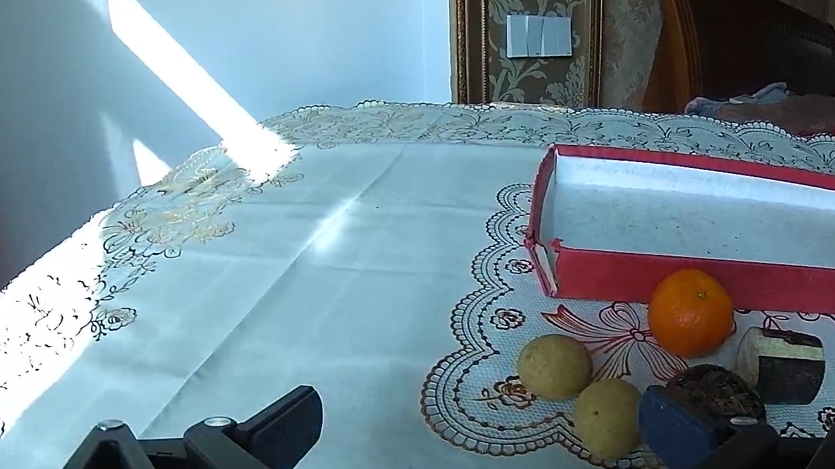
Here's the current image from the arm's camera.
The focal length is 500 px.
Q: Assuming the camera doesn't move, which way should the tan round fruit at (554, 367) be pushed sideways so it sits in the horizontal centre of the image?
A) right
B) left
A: B)
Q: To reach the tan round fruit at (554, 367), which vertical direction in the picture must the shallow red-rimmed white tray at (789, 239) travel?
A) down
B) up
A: A)
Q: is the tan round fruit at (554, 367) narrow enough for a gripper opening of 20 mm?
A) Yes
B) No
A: B)
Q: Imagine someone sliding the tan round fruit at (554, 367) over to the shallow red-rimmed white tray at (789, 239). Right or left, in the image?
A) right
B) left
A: A)
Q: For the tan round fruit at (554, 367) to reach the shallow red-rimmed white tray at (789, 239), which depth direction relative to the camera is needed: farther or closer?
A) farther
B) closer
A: A)
